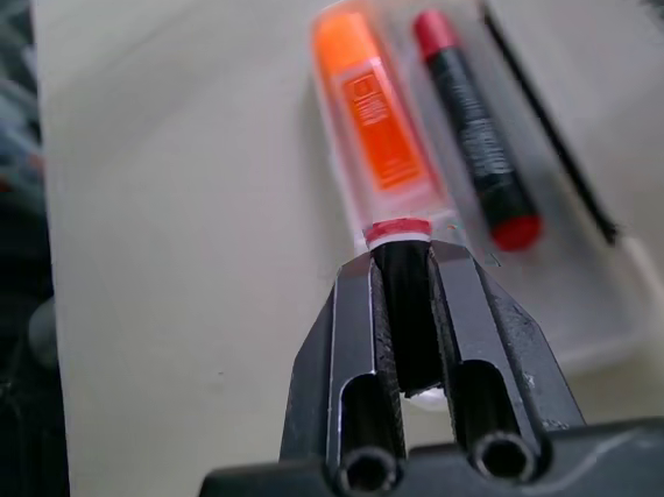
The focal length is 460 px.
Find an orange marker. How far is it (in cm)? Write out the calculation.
Position in the image: (351, 56)
Edges: (346, 118), (398, 97)
Size in the image = √((398 − 346)² + (118 − 97)²) = 56 px
Physical size ≈ 2.4 cm
Distance from the camera = focal length × physical size / size in the image = 460 × 2.4 / 56 = 19.7 cm
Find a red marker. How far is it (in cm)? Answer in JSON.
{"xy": [514, 219], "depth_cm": 16.1}
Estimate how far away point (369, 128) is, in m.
0.195
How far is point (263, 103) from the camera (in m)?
0.230
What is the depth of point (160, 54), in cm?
26.6
